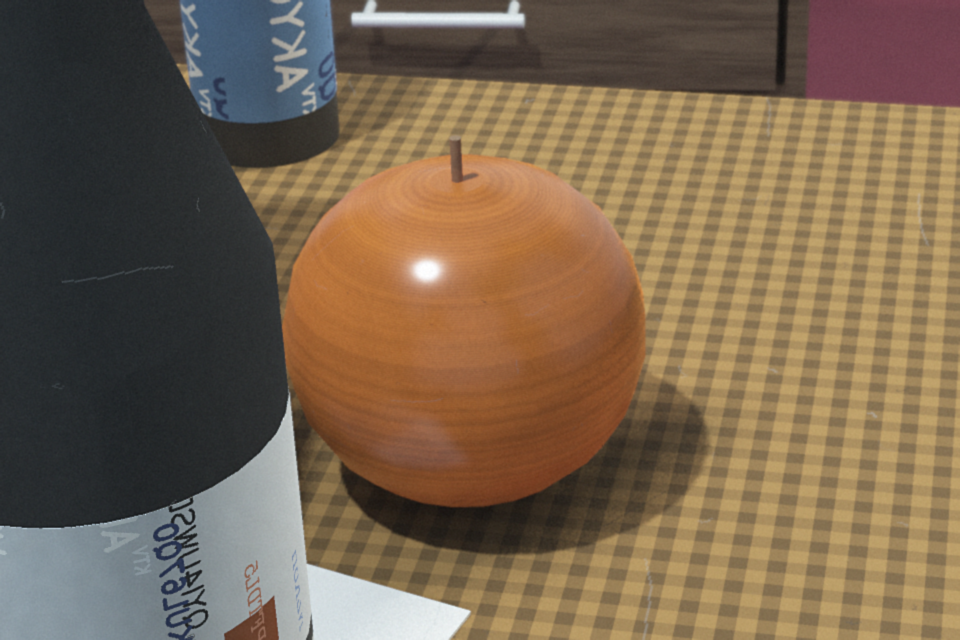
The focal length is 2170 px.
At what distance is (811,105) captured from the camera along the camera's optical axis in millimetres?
671

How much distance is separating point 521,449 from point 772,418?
8.7 cm

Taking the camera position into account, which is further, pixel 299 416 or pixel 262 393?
pixel 299 416

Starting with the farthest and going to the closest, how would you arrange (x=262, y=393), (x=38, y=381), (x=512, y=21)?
(x=512, y=21)
(x=262, y=393)
(x=38, y=381)

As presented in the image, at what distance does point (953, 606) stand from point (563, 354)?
98 mm

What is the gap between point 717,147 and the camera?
2.127ft

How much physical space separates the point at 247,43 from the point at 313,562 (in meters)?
0.202

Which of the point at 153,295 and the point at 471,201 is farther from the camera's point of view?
the point at 471,201

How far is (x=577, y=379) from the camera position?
458 millimetres

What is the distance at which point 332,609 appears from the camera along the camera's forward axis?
0.463 m

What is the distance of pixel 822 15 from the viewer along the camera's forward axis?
2.699m

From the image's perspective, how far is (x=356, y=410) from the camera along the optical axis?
1.512ft

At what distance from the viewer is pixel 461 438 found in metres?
0.456

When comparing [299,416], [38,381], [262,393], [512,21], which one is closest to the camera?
[38,381]

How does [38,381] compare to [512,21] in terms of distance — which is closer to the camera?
[38,381]

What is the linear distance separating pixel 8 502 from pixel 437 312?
0.166 metres

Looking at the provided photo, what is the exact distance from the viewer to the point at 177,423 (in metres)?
0.295

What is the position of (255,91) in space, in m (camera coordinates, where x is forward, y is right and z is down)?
(0.636, -0.066, -0.067)

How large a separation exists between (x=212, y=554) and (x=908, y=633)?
193mm

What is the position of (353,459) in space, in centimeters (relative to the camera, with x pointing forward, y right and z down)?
(47.3, -2.8, 3.0)

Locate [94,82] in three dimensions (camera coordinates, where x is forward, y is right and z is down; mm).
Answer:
(281, -50, -31)

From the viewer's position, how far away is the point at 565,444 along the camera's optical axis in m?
0.466

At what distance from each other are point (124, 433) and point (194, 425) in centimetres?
1.0
